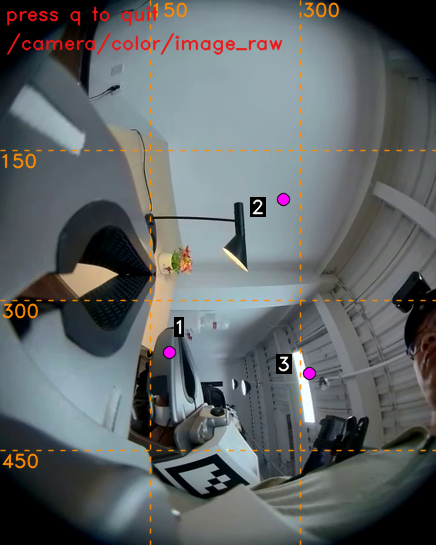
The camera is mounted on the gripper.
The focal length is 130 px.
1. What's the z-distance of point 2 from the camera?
0.98 meters
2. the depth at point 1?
0.12 meters
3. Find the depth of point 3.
2.00 meters
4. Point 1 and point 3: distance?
3.44 meters
